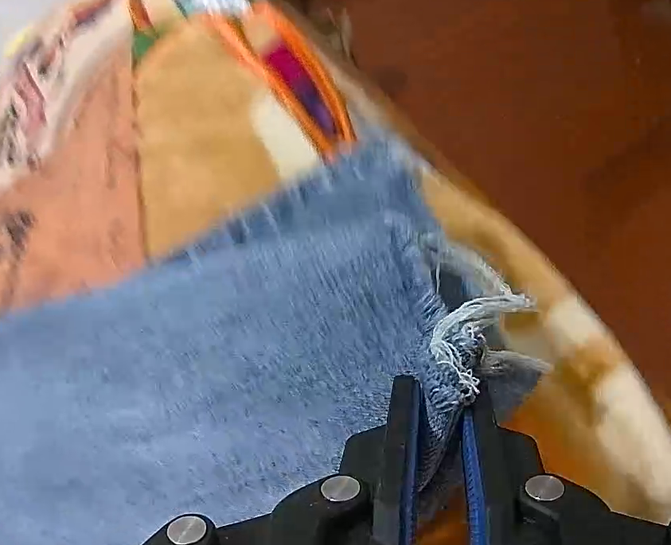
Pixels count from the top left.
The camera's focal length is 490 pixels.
Query: Any idea how far the red-brown wooden floor located at [607, 105] is from the spot at pixel [393, 21]?
Result: roughly 26.4 inches
Query: Any idea how far the spot at pixel [122, 380] is from the spot at pixel [310, 175]?
Result: roughly 4.2 inches
Query: Any idea how far the spot at pixel [337, 288] is from the spot at pixel [111, 305]?
Result: roughly 3.7 inches
Query: Any idea how far the spot at pixel [517, 521] is from the spot at pixel [470, 216]?
Result: roughly 7.4 inches
Query: Tell me which of the spot at pixel [393, 21] and the red-brown wooden floor located at [607, 105] is more distant from the lens.
Result: the spot at pixel [393, 21]
Query: Estimate depth: the spot at pixel [517, 521].
Result: roughly 2.6 inches
Query: Is it the spot at pixel [310, 175] or the spot at pixel [122, 380] that's farther from the camera?
Result: the spot at pixel [310, 175]
Query: Which is at less depth: the spot at pixel [111, 305] or the spot at pixel [470, 216]?
Result: the spot at pixel [111, 305]
